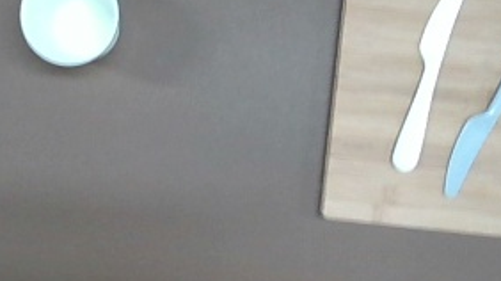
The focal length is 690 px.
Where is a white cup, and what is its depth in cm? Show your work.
Location: (71, 11)
Edges: (20, 14), (118, 14)
Span in the image = 118 - 20 = 98 px
True span: about 7.7 cm
Depth = focal length * true span / span in the image = 690 * 7.7 / 98 = 54.2 cm
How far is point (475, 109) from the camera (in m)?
0.601
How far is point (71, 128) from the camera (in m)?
0.615
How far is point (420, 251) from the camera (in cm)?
62.0
